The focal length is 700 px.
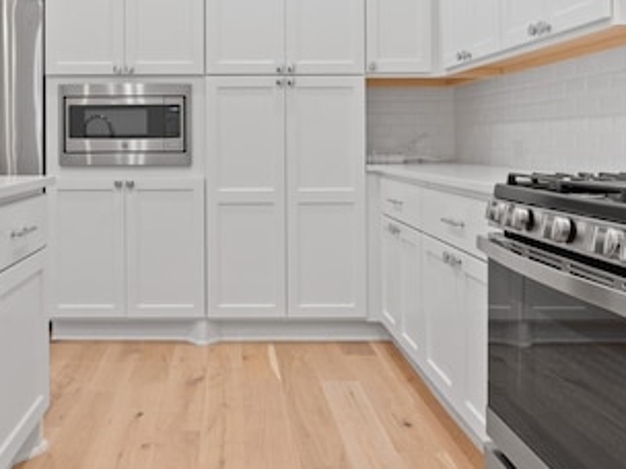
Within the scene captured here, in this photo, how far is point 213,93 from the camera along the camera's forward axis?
11.2 ft

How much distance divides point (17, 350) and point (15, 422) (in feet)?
0.66

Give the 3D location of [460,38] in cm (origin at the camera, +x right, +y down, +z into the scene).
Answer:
(65, -89, 319)

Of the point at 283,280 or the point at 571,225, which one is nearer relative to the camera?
the point at 571,225

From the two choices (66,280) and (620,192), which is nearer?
(620,192)

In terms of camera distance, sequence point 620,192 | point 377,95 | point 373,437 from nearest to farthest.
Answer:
point 620,192 < point 373,437 < point 377,95

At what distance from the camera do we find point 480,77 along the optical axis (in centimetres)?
358

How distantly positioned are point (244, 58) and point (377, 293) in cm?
134

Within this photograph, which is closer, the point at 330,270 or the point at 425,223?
the point at 425,223

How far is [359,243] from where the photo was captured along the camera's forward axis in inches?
141

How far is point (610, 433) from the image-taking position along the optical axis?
4.50 ft

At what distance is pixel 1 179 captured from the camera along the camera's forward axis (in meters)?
1.99

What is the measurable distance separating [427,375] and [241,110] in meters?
1.53

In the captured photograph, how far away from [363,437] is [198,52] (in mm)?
1965

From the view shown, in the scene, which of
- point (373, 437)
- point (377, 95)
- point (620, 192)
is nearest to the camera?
point (620, 192)

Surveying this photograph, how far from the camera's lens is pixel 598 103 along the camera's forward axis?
2601 millimetres

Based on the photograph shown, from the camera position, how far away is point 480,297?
2.22m

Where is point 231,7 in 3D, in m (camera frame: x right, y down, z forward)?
(-0.41, -1.13, 3.39)

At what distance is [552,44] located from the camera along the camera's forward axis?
237 cm

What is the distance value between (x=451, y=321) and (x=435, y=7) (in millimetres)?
1784

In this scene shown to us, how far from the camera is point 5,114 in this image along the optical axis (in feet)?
10.8

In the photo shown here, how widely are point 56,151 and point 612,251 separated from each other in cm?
276

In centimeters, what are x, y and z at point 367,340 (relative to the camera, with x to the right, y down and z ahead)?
(26, 53, 368)
